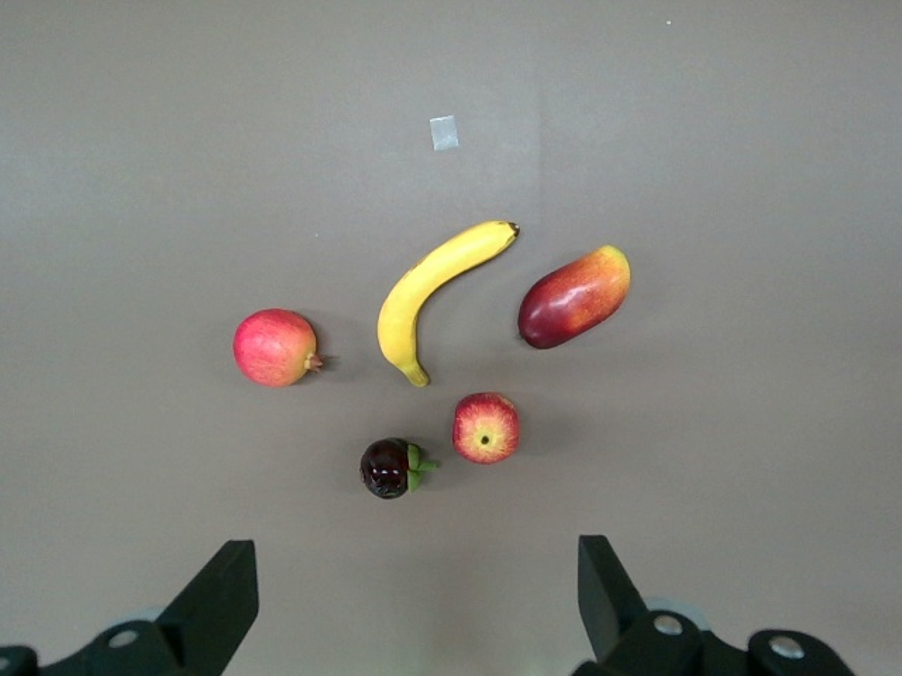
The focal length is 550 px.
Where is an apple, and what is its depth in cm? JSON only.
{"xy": [485, 427], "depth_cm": 52.7}
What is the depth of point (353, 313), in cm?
57.3
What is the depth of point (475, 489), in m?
0.609
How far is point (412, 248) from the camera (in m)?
0.554
